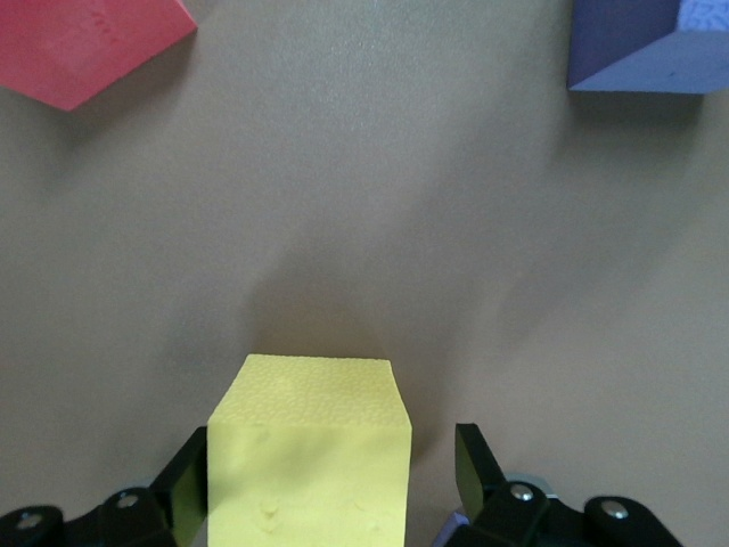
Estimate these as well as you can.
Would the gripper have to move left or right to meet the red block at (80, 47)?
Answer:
Left
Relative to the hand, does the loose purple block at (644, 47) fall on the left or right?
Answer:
Right
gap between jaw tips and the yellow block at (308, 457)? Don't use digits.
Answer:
Four centimetres
